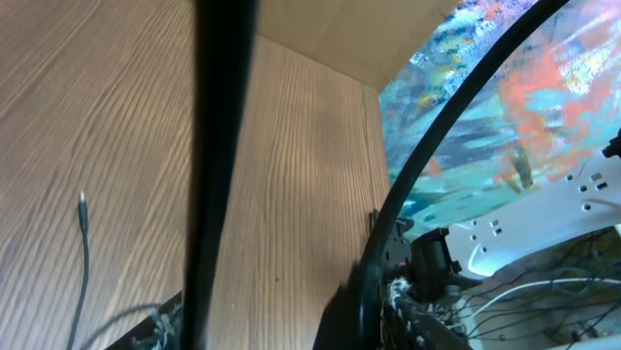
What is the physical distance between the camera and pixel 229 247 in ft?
1.635

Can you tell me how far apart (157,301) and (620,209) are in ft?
1.598

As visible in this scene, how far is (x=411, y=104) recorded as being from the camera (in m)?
1.001

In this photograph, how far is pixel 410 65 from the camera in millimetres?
900

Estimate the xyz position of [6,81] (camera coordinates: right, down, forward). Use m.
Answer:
(-0.424, -0.130, 0.478)

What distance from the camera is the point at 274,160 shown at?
2.074 ft

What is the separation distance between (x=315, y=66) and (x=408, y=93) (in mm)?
276

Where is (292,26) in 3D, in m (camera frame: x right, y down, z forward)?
(-0.042, -0.340, 0.815)

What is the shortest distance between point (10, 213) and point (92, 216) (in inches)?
3.26

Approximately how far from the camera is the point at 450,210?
141.0 centimetres

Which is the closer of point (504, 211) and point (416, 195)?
point (504, 211)

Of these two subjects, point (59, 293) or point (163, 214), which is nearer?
point (59, 293)

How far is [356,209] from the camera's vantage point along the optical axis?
662 mm

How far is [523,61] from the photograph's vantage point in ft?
2.900

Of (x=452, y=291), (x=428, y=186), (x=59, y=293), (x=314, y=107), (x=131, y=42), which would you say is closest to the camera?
(x=59, y=293)

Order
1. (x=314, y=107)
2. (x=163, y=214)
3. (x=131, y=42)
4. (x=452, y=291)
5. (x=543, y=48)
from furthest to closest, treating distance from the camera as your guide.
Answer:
1. (x=543, y=48)
2. (x=314, y=107)
3. (x=131, y=42)
4. (x=163, y=214)
5. (x=452, y=291)

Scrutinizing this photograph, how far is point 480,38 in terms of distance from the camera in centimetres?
84.3

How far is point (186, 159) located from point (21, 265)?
9.68 inches

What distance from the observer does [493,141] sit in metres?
1.102

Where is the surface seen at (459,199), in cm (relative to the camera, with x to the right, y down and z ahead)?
(56.1, 9.3, 135.2)

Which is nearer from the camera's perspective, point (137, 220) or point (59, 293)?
point (59, 293)

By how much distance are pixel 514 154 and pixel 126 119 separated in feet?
3.642

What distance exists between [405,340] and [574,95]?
3.723ft
